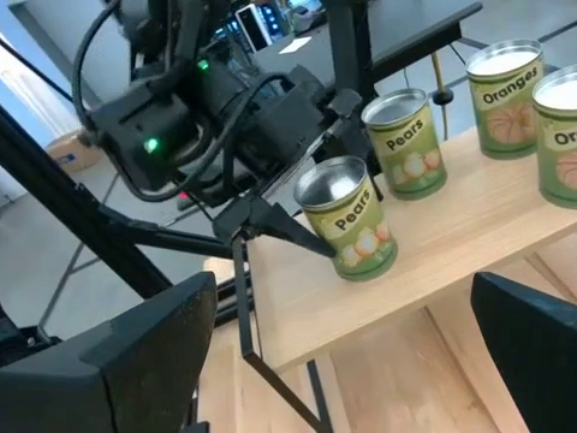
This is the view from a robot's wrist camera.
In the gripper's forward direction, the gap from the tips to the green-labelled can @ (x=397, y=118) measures thirty centimetres.
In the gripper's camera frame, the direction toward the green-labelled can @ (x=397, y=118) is up.
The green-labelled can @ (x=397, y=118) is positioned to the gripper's right.
